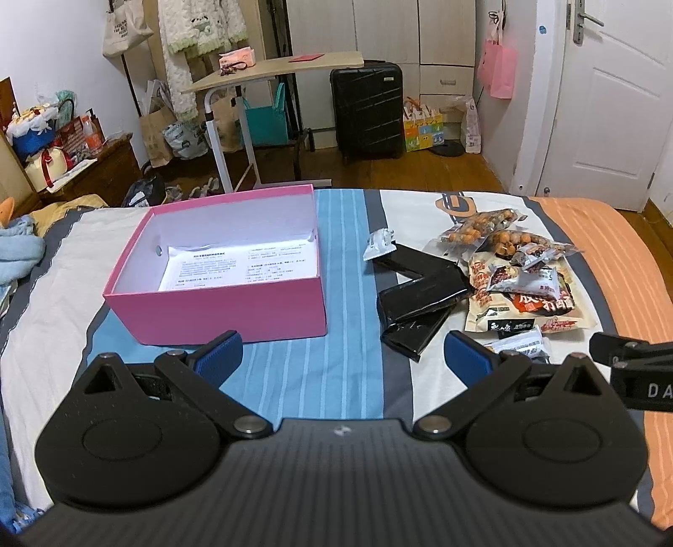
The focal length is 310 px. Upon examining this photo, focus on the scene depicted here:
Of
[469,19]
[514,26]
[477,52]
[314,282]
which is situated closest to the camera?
[314,282]

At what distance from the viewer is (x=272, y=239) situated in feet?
1.779

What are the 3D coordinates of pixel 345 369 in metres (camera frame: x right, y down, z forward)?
(0.006, 0.134, 0.367)

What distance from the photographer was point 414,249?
49.6 centimetres

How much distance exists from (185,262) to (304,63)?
2.512ft

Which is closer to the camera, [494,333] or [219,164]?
[494,333]

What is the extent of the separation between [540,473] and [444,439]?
23 mm

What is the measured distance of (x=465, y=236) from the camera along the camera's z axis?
443mm

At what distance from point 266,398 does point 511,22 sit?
1669mm

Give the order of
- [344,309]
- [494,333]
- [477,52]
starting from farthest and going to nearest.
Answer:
1. [477,52]
2. [344,309]
3. [494,333]

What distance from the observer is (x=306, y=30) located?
4.363 feet

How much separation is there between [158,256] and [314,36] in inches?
58.03

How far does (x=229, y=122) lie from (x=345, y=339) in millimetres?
1437

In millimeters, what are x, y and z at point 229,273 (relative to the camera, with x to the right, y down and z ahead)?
(-184, 23, 498)

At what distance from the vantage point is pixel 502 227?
454 millimetres

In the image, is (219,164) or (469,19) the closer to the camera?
(219,164)

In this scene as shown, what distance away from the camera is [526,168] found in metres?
1.259

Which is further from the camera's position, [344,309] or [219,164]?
[219,164]

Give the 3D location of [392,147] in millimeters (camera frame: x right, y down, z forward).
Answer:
(287, -622, 1650)

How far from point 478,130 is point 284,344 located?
1770mm

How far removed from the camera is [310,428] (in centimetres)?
5.9

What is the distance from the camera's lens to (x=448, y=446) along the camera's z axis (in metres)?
0.052

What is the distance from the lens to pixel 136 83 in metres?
1.387
